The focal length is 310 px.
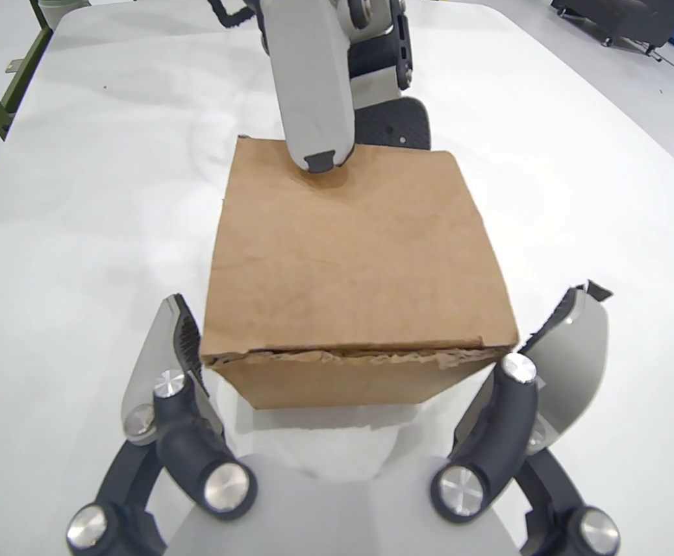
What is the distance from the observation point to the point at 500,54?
357 millimetres

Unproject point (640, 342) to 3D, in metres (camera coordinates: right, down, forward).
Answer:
(0.189, 0.041, 0.175)

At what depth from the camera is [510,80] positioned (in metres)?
0.33

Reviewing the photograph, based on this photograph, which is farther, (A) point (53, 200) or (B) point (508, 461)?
(A) point (53, 200)

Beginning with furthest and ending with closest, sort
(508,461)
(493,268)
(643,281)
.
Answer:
1. (643,281)
2. (493,268)
3. (508,461)

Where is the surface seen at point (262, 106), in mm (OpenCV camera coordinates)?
(-65, -146, 265)

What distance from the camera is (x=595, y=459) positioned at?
0.14 meters

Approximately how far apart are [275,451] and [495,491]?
0.10 m

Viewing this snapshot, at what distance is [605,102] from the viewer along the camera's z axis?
1.059 ft

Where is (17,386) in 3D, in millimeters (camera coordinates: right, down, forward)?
(-150, 51, 144)

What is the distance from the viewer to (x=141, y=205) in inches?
7.94

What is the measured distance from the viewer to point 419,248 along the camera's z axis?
91 mm

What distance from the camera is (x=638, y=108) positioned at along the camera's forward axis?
1.95m

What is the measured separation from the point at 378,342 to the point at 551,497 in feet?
0.17

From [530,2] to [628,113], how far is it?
212.3cm

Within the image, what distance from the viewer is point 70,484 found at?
0.415ft

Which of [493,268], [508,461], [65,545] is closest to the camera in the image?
[508,461]

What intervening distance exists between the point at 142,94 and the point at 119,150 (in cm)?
7.4

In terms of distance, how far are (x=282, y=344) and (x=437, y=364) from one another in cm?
4.4

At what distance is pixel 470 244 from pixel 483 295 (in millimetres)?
18

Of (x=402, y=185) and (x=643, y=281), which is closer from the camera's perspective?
(x=402, y=185)

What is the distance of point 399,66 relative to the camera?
0.13 metres

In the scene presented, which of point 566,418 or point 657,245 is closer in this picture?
point 566,418
